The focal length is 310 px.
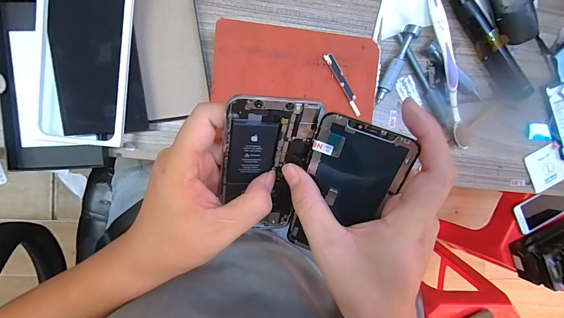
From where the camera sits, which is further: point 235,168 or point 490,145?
point 490,145

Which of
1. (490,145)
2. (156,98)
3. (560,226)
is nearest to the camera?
(156,98)

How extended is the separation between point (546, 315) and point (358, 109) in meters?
1.588

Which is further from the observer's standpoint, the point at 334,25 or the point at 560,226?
the point at 560,226

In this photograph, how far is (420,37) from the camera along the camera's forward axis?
354 mm

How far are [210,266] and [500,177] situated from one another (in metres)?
0.362

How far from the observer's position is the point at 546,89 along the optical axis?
0.373 meters

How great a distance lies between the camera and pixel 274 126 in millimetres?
220

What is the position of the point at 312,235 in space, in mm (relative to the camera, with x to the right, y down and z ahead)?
(22, 54, 218)

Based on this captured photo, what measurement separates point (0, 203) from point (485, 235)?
143.4cm

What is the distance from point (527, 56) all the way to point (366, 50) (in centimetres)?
22.7

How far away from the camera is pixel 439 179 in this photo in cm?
18.8

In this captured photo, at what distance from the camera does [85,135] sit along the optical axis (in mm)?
305

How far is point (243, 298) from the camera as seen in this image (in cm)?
30.4

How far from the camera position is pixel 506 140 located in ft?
1.219

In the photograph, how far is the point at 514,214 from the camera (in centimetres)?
73.1

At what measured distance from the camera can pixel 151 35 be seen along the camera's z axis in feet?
1.031

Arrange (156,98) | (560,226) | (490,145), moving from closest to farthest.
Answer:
(156,98), (490,145), (560,226)

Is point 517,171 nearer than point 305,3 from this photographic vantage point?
No

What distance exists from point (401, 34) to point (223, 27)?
0.196m

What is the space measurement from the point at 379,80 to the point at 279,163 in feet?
0.572

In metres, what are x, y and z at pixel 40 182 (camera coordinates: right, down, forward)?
(-0.777, 0.075, 0.987)

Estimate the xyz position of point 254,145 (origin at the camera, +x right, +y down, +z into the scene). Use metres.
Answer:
(-0.020, -0.010, 0.227)
